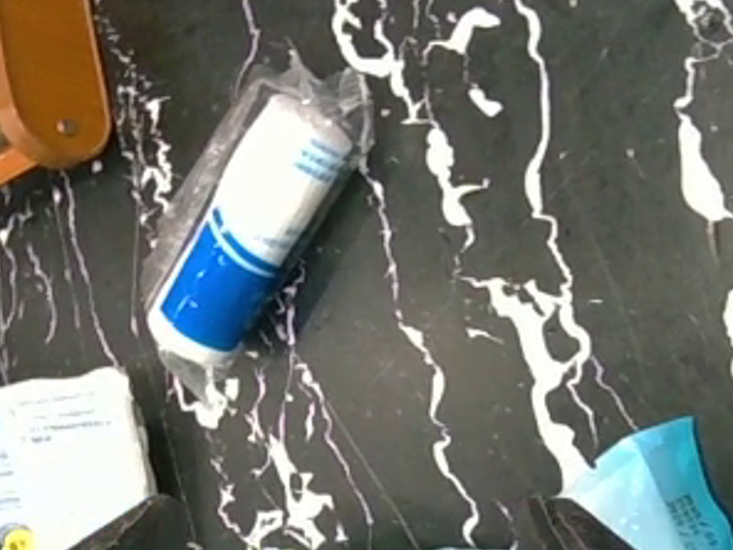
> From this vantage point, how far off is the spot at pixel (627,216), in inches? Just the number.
9.7
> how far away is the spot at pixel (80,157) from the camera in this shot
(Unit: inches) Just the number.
13.9
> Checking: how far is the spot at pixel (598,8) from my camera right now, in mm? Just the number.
252
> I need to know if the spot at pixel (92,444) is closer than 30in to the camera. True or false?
true
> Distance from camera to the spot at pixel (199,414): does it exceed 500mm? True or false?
false
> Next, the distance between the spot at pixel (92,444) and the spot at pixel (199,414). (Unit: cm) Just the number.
3.9
